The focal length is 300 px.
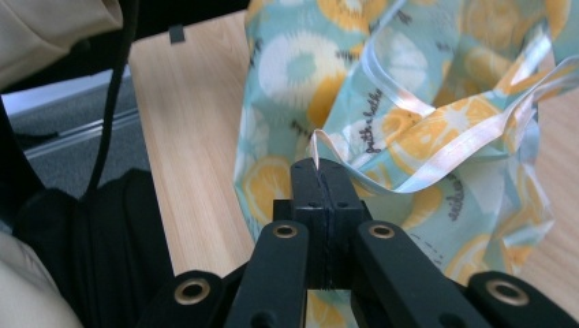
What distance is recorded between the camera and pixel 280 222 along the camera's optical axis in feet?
0.25

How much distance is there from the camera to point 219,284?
0.187 ft

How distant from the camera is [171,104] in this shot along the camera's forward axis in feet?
1.10

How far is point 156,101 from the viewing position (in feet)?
1.11

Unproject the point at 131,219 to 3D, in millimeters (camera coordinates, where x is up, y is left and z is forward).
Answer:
(-61, 173, 326)

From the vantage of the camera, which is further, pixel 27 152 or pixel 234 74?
pixel 27 152

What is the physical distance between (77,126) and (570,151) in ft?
4.98

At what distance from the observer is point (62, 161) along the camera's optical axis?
3.748ft

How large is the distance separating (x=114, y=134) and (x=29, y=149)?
0.34 meters

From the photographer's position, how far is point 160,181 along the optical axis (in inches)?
10.60

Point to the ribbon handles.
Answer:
[451, 146]

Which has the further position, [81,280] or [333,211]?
[81,280]

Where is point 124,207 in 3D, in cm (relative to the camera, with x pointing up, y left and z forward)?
(-4.9, 18.7, 33.7)

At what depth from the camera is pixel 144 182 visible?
0.36 meters

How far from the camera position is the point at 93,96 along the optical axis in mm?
1368

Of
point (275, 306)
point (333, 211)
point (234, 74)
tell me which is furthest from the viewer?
point (234, 74)

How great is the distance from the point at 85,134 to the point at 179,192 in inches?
47.88

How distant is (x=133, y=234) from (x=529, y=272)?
0.35m
